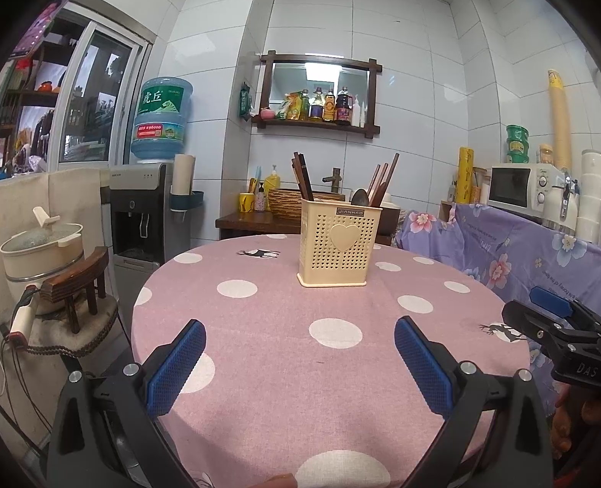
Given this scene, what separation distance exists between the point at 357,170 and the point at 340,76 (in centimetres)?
65.4

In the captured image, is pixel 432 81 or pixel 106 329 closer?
pixel 106 329

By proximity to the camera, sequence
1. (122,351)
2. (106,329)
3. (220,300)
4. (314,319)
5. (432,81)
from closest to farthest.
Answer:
(314,319)
(220,300)
(106,329)
(122,351)
(432,81)

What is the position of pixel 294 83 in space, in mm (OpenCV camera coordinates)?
(-38, -1038, 1254)

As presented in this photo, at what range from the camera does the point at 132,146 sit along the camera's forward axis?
30.55 inches

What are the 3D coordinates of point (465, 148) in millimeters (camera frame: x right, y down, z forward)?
(983, -582, 1059)

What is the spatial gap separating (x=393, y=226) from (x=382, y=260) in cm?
40.8

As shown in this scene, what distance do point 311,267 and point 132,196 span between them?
84.1 centimetres

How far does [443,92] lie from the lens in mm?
1154

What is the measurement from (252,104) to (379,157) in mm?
853

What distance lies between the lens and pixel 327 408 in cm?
17.0

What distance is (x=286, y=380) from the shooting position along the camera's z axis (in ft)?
0.668

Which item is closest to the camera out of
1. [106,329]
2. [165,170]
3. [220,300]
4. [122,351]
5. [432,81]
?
[220,300]

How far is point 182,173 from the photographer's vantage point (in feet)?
2.677

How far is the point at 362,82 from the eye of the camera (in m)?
1.219

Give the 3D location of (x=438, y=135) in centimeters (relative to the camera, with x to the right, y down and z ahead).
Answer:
(91.5, -73.4, 124.7)

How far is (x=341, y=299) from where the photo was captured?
38.9cm

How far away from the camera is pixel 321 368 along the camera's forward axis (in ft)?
0.734

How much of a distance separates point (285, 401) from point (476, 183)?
4.948 feet

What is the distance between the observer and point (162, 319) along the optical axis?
10.51 inches

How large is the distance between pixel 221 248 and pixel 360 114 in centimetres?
114.4

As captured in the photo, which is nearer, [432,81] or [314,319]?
[314,319]

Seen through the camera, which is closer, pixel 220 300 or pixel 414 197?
pixel 220 300
